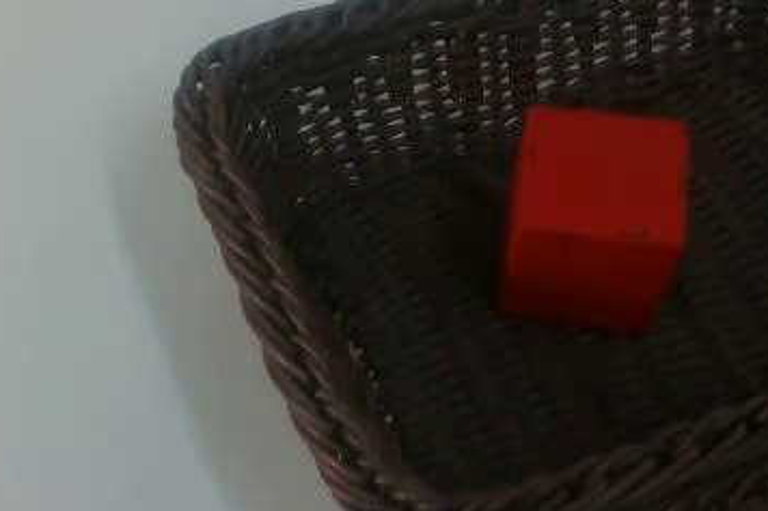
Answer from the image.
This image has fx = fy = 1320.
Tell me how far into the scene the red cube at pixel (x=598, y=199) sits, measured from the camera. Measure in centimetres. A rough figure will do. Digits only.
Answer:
40
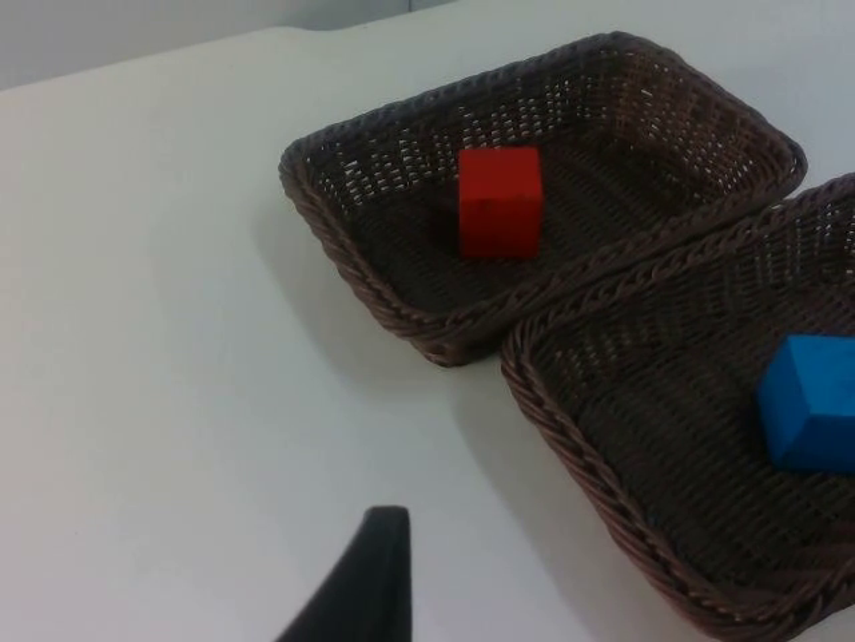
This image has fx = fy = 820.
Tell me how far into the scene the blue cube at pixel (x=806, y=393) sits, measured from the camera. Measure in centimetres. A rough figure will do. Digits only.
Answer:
40
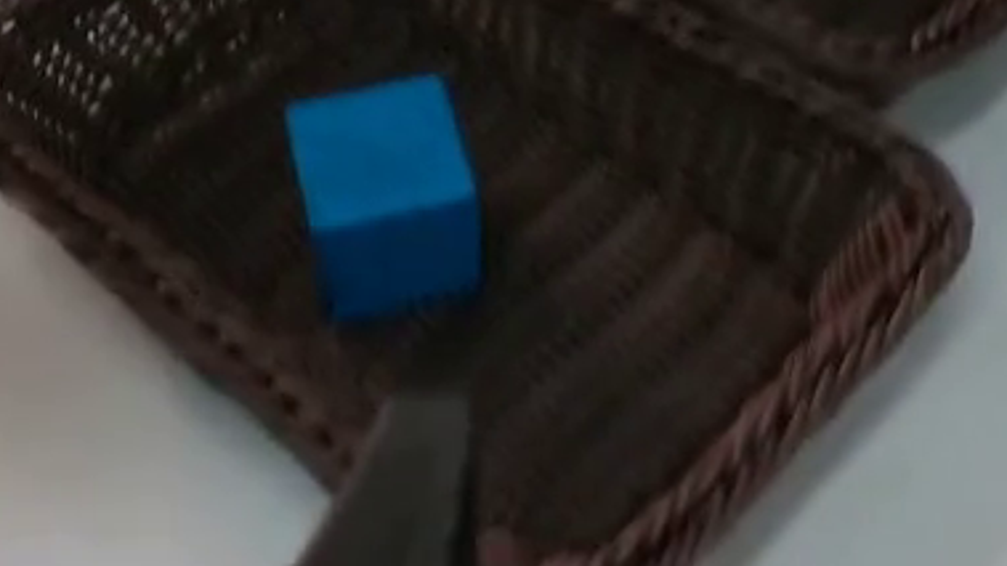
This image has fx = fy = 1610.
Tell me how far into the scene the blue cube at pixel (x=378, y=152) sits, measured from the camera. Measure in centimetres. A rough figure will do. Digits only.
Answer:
47
